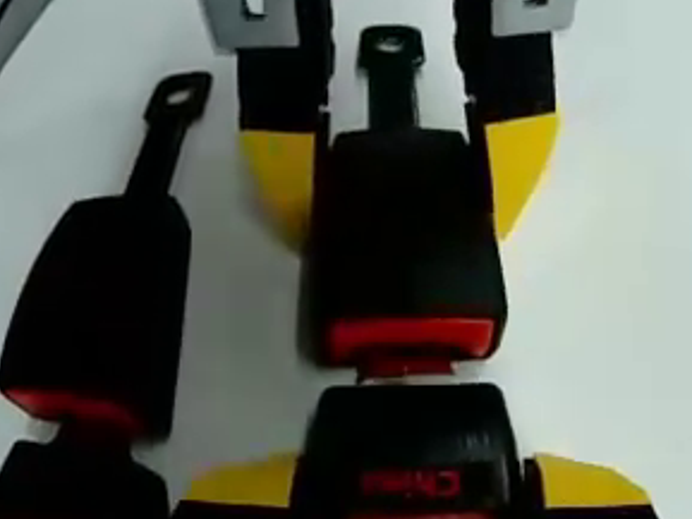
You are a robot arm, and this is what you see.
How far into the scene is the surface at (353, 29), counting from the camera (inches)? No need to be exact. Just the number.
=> 9
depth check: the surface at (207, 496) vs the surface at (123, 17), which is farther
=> surface at (123, 17)
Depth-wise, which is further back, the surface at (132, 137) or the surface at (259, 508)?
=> surface at (132, 137)
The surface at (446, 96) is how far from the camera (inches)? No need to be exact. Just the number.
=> 8
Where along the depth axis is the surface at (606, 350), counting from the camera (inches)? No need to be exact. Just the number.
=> 6
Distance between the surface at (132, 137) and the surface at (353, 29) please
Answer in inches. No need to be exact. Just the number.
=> 5
